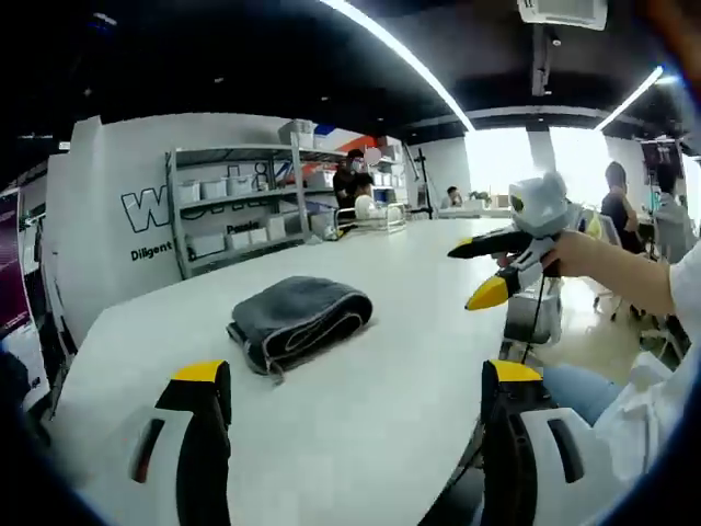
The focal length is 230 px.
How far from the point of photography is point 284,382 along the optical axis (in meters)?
0.250

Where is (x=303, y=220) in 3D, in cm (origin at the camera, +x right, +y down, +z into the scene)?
(-61.8, -50.7, 274.5)

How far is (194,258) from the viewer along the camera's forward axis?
2007mm

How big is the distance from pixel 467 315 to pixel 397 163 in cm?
531.1

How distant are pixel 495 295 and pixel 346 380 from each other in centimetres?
19.1

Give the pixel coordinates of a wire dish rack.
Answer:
(374, 215)

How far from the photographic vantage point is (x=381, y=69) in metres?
2.394

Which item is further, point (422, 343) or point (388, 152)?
point (388, 152)

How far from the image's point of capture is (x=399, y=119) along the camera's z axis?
437.5 cm

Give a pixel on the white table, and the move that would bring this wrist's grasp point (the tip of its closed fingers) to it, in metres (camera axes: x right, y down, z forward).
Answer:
(428, 273), offset (0.195, -0.022, 0.458)

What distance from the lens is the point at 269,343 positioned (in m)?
0.281

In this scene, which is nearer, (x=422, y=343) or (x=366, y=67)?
(x=422, y=343)

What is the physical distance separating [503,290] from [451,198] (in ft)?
15.876

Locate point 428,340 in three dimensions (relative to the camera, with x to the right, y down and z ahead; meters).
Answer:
(0.104, 0.110, 0.303)

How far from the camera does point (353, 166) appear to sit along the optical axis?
2778 mm

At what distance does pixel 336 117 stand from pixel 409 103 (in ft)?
4.694

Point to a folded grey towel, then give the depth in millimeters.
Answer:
(300, 318), 313 millimeters

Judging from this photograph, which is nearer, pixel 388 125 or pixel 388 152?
pixel 388 125

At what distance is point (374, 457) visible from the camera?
5.54 inches

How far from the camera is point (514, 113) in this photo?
12.353 feet
